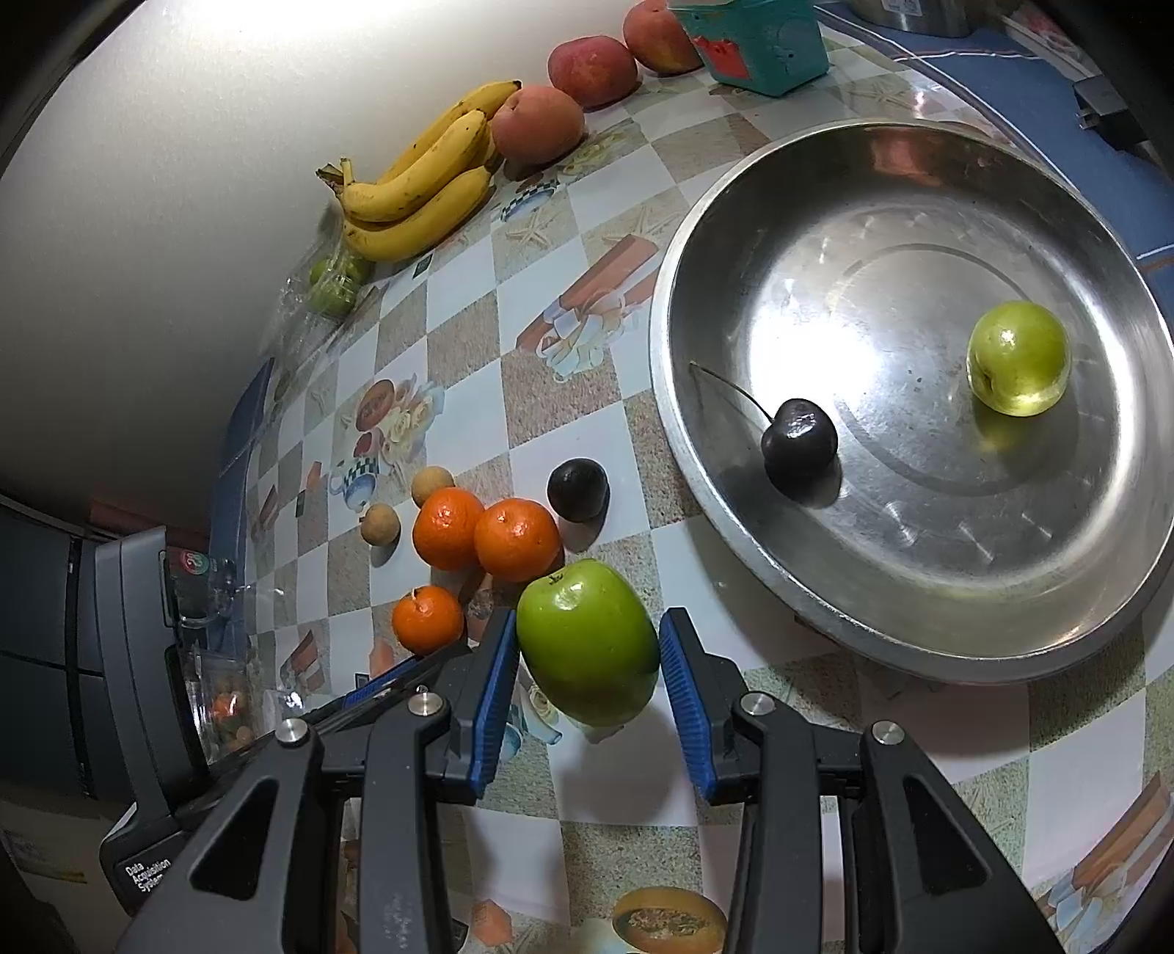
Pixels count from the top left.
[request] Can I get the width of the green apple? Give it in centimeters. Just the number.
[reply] 3
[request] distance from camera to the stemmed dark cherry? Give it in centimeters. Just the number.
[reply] 14
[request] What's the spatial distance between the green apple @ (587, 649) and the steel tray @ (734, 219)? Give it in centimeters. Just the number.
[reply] 18
